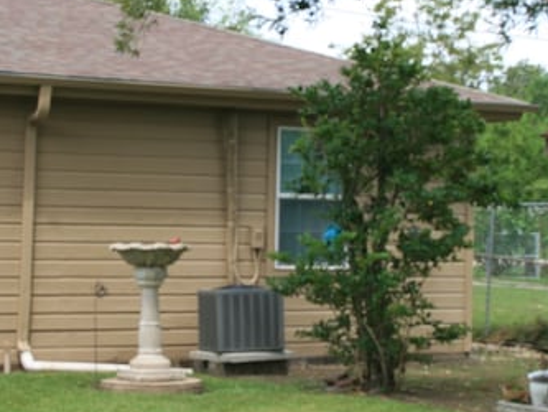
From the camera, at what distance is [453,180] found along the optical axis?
1077 cm

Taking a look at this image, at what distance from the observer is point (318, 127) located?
34.4ft

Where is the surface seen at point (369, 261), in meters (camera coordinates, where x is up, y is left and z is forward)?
(-0.45, -0.79, 10.34)

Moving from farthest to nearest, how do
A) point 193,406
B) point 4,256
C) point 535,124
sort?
point 535,124 > point 4,256 > point 193,406

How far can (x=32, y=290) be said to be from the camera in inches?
464

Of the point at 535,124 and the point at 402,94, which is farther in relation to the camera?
the point at 535,124

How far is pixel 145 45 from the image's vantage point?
13.1m

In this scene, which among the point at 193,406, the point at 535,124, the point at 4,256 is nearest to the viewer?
the point at 193,406

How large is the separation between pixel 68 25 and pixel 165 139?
1.97 meters

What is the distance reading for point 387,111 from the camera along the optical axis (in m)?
10.6

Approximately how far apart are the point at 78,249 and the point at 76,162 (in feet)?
2.75

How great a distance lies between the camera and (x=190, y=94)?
12.0 metres

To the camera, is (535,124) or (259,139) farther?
(535,124)

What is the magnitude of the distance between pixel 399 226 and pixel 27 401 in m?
3.41

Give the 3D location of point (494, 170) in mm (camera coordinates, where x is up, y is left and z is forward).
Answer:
(318, -1974, 11249)

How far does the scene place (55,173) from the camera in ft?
39.0

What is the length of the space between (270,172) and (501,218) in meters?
14.9

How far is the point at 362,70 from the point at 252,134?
7.50ft

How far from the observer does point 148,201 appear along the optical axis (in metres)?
12.3

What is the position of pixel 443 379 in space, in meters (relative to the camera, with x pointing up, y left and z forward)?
(-1.65, -1.61, 11.95)

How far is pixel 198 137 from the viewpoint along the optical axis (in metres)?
12.5

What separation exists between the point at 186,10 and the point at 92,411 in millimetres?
27777

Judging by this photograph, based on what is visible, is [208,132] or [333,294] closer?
[333,294]
